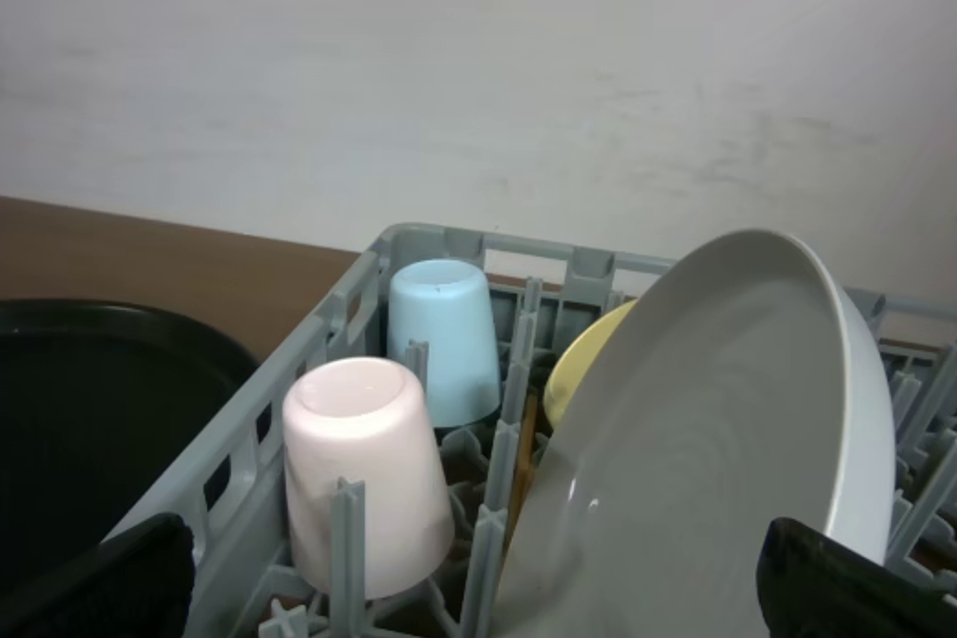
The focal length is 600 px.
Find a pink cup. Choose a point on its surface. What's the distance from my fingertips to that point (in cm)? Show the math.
Where the fingertips would meet: at (471, 546), depth ≈ 9.5 cm
Pink cup: at (358, 431), depth ≈ 22.8 cm
Forward = object depth - fingertip depth = 22.8 - 9.5 = 13.3 cm
Right of the fingertips ≈ -4.4 cm
Down from the fingertips ≈ 0.5 cm
Distance = √(forward² + right² + down²) = √(13.3² + (-4.4)² + 0.5²) = 14.0 cm
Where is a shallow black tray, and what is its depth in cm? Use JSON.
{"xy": [57, 393], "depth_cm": 38.6}
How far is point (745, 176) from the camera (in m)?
0.553
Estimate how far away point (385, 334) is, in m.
0.399
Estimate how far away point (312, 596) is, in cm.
26.5
